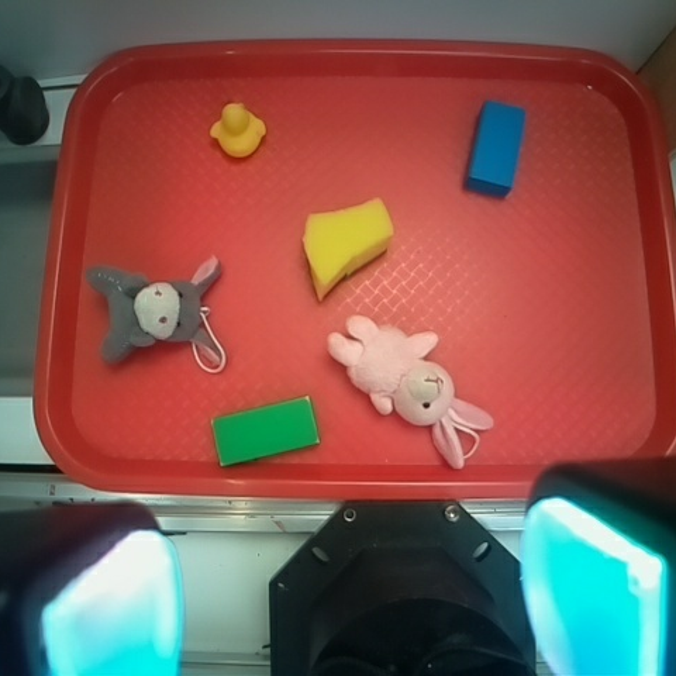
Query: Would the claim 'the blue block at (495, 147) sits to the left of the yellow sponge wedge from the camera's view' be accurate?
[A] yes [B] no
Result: B
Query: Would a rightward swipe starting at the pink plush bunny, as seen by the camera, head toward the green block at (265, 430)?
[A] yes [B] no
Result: B
